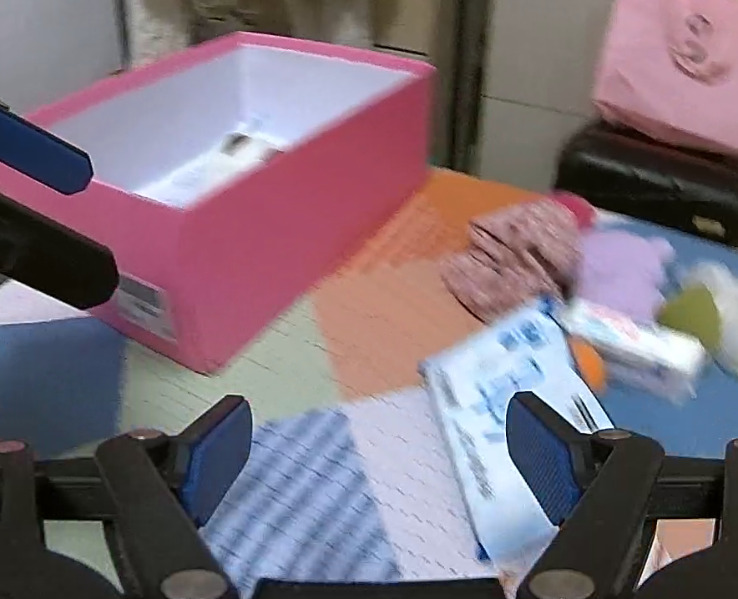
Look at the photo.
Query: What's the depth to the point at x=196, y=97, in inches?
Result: 20.8in
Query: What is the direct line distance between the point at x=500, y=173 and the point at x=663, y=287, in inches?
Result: 35.3in
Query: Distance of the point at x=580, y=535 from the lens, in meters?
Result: 0.070m
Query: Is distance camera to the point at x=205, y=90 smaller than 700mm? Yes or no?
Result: Yes
